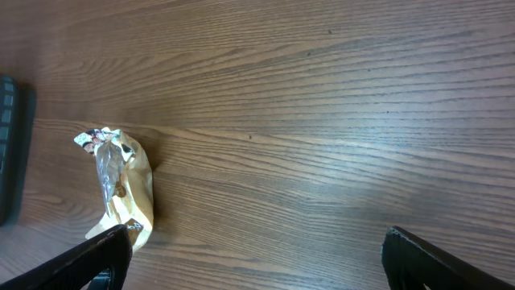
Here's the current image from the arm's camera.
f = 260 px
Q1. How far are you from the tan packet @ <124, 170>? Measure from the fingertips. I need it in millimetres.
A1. 334 millimetres

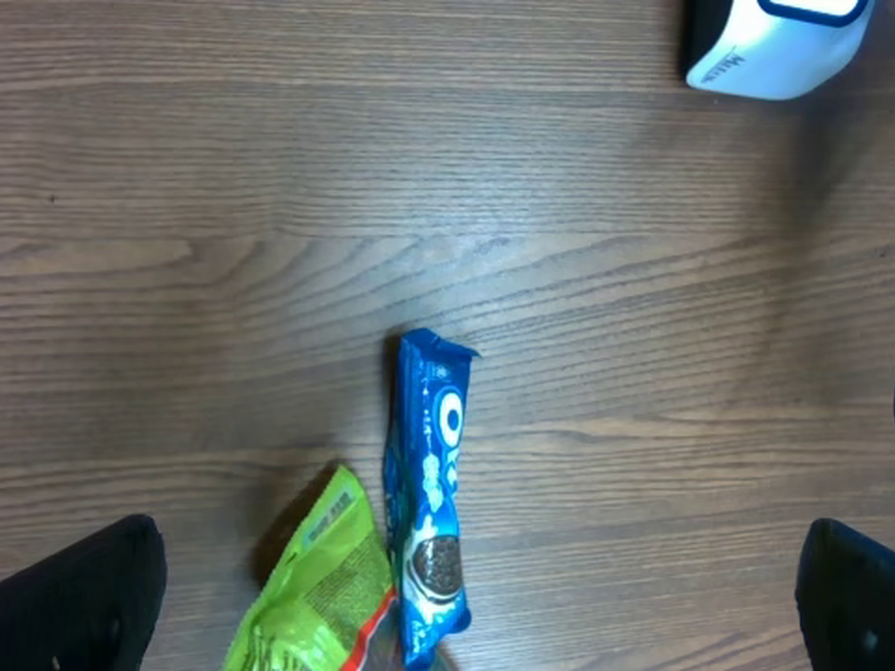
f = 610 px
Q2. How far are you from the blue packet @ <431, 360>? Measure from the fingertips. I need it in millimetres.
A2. 237 millimetres

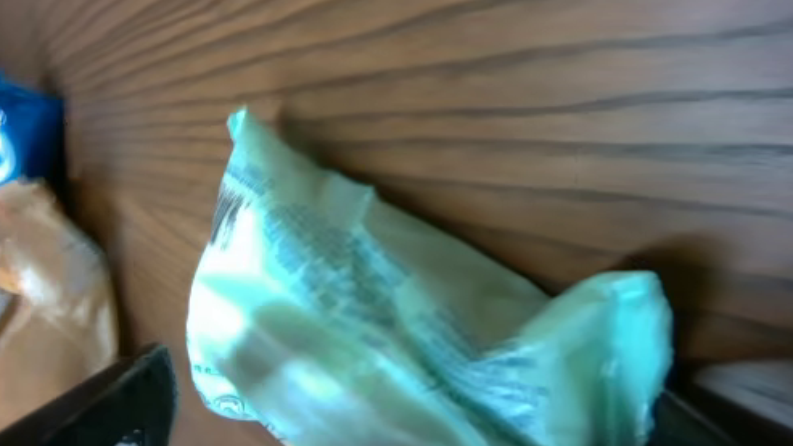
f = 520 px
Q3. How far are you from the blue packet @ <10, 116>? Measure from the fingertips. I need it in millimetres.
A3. 307 millimetres

